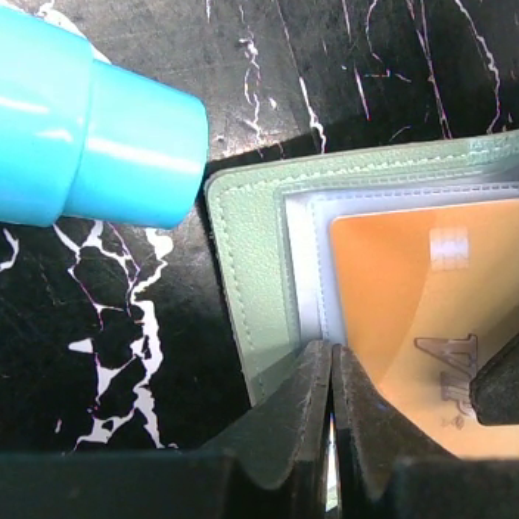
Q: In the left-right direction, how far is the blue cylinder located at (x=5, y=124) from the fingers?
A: 0.043 metres to the left or so.
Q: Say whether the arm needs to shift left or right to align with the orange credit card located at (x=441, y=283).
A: Right, judging by the image.
